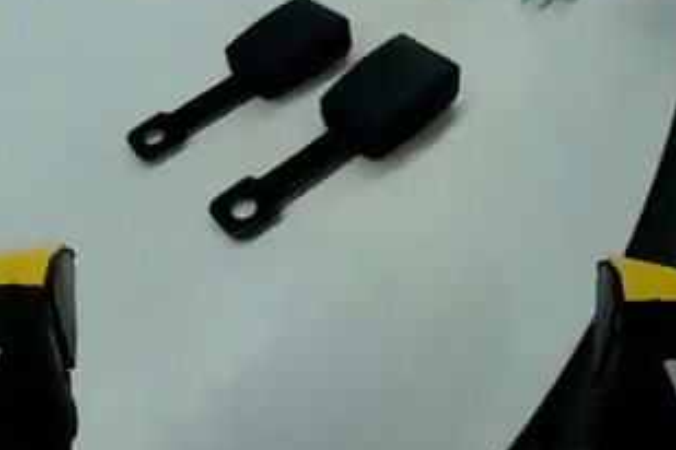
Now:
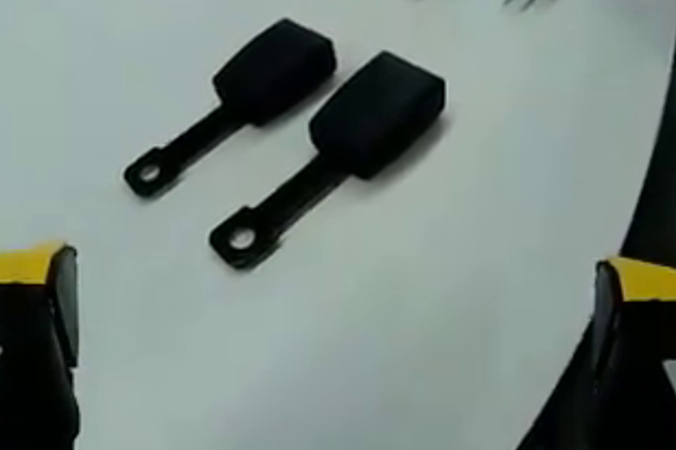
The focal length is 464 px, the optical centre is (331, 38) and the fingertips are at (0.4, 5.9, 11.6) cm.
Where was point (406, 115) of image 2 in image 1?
[419, 98]
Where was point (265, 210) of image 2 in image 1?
[270, 182]
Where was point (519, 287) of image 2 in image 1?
[523, 281]
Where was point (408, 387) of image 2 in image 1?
[406, 374]
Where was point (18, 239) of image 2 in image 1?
[17, 199]
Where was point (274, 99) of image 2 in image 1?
[286, 73]
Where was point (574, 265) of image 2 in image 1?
[579, 263]
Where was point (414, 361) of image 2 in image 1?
[414, 347]
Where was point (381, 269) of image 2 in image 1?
[386, 250]
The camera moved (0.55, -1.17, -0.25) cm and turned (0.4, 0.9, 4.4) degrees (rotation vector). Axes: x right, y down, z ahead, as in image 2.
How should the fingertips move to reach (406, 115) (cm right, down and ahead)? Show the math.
Same point in image 1: (419, 98)
Lens distortion: small
With the camera's turn undone = (419, 98) rotated by (-0.4, -0.9, -4.4) degrees = (416, 94)
Shift in y = 94 - 115 = -21 px
Pixels from centre = 94 - 38 = 56 px
Depth = (focal length * move down - pixels from centre * move ahead) / shift = (464 * (-1.17) - 56 * (-0.25)) / (-21) = (-542.88 - (-14)) / (-21) = -528.88 / (-21) = 25.2 cm
Right of the camera = (x - centre x) * depth / focal length = (406 - 331) * 25.2 / 464 = 4.1 cm
Down from the camera = (y - centre y) * depth / focal length = (115 - 38) * 25.2 / 464 = 4.2 cm
Offset = (right, down, depth) - fingertips = (4.1, 4.2, 25.2) - (0.4, 5.9, 11.6) = (3.7, -1.7, 13.6) cm
Between the fingers? no
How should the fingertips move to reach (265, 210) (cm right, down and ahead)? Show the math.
Same point in image 1: (270, 182)
Lens distortion: too large to triangulate
Estimated depth: about 22.1 cm
Right of the camera: about -3.3 cm
Down from the camera: about 8.7 cm
Offset = (right, down, depth) - fingertips = (-3.3, 8.7, 22.1) - (0.4, 5.9, 11.6) = (-3.7, 2.8, 10.5) cm
Between the fingers? no
